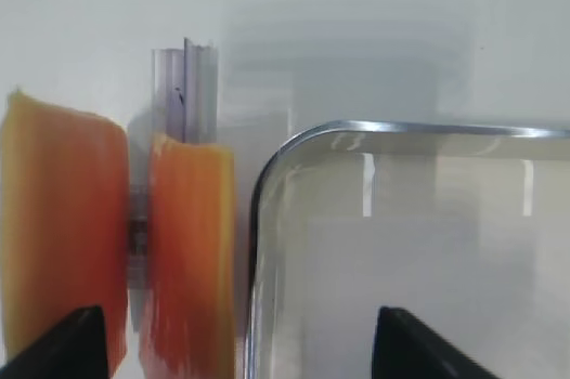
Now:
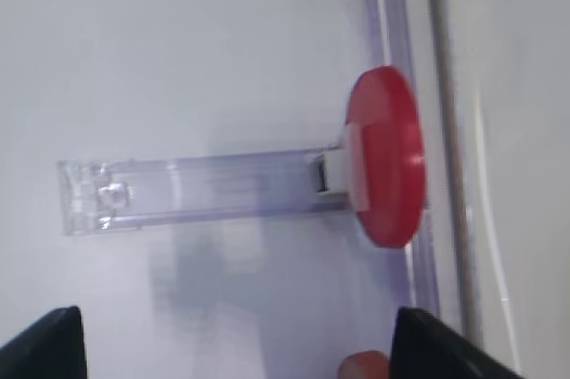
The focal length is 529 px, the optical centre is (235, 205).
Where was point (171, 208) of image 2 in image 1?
out of view
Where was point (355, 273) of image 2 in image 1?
out of view
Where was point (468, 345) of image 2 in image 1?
on the gripper
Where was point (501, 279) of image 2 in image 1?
out of view
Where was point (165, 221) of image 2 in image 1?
out of view
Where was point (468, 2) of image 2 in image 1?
[311, 369]
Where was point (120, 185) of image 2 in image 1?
out of view
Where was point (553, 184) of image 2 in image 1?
out of view
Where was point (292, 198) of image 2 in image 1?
out of view
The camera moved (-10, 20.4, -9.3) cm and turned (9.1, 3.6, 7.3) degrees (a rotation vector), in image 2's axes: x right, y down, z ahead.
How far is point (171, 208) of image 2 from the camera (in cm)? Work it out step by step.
In image 1: out of view, so can't triangulate
Depth ≈ 28.0 cm
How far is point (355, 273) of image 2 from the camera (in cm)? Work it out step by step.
In image 1: out of view, so can't triangulate
Depth ≈ 28.6 cm
